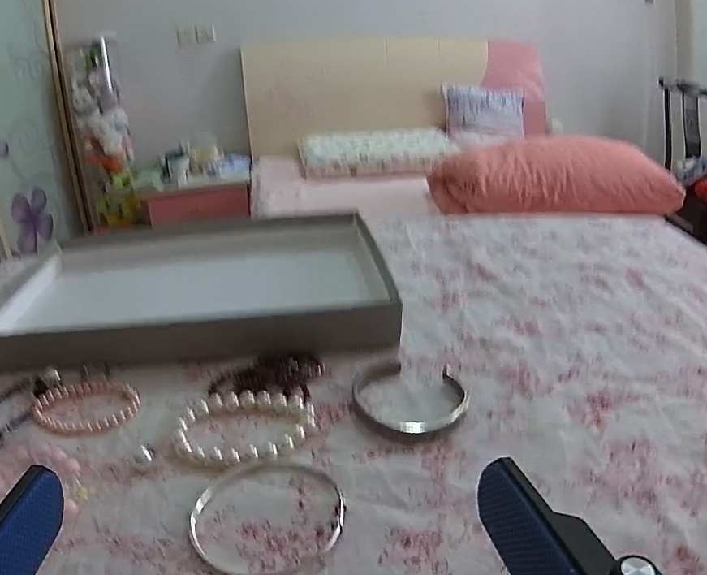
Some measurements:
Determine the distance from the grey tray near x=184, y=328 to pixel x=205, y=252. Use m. 0.20 m
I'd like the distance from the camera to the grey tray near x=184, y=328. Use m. 0.31 m
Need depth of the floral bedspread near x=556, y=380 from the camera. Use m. 0.30 m
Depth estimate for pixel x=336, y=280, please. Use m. 0.43 m
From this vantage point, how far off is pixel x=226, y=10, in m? 2.03 m
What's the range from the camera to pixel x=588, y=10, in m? 2.27 m
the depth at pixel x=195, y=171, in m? 2.11 m
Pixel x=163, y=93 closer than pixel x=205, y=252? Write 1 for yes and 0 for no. 0
